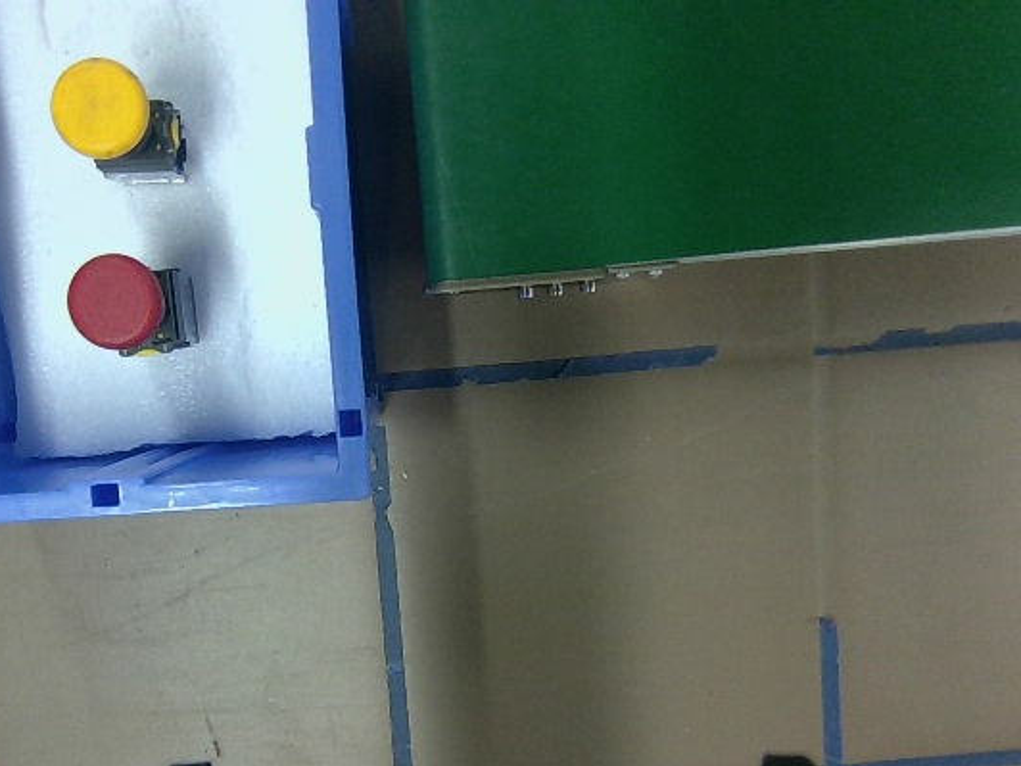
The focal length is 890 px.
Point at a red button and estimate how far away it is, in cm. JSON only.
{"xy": [114, 298], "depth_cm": 36.0}
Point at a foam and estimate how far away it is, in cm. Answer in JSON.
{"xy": [225, 58], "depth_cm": 42.6}
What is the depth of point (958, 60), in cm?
39.2
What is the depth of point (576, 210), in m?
0.40
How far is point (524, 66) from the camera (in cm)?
38.9
